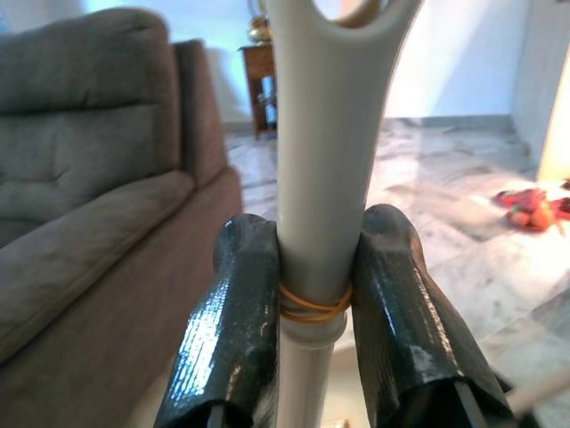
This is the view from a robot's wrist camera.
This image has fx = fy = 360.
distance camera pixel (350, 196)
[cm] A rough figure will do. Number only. 8
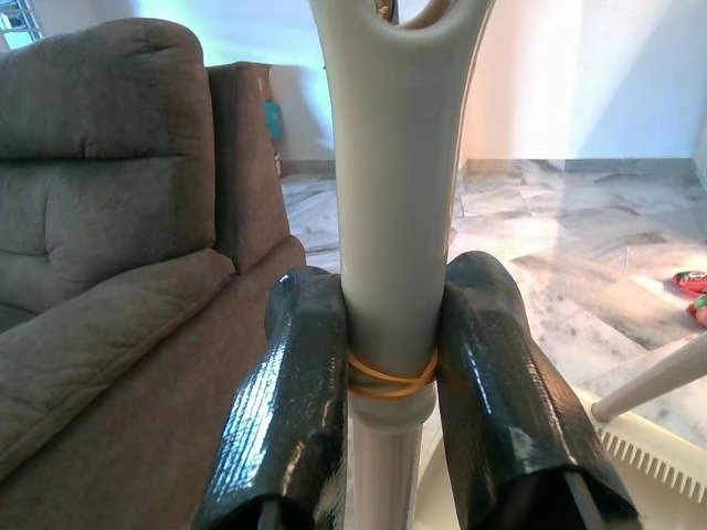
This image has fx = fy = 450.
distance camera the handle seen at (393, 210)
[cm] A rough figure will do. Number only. 7
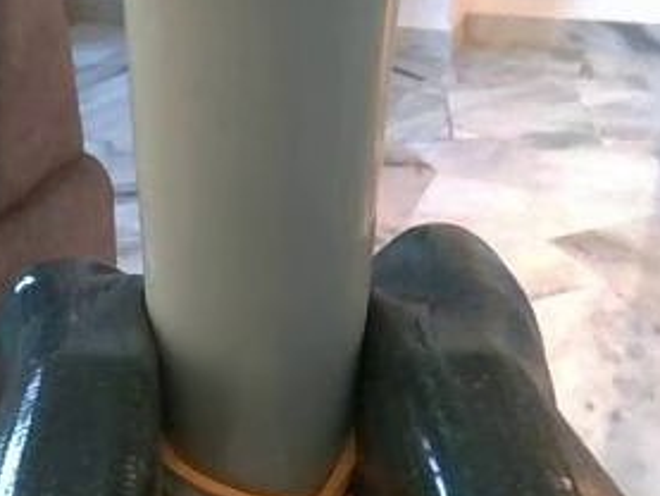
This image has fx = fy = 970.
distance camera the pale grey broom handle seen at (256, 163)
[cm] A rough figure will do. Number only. 7
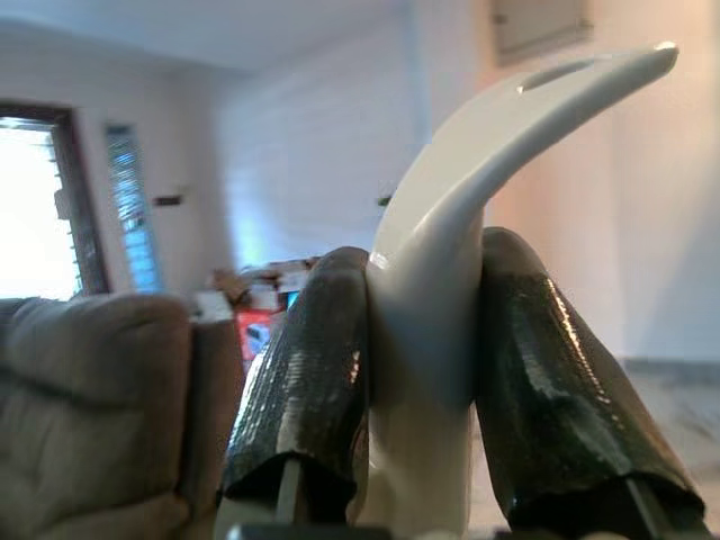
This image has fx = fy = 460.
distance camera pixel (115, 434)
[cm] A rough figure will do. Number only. 89
